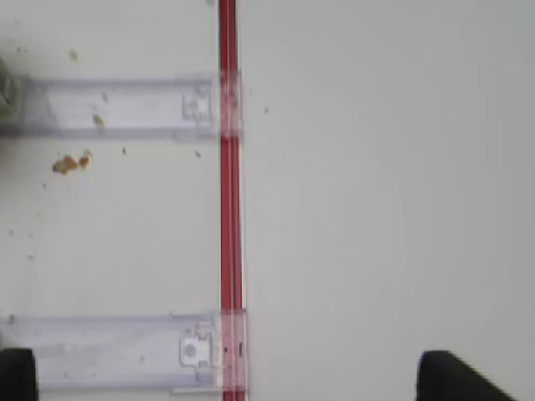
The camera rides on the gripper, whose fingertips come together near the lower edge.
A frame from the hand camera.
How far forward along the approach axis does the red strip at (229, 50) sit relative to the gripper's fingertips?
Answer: 26.9cm.
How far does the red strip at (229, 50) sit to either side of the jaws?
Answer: Right: 0.2cm.
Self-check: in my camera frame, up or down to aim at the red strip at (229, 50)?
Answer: Up.
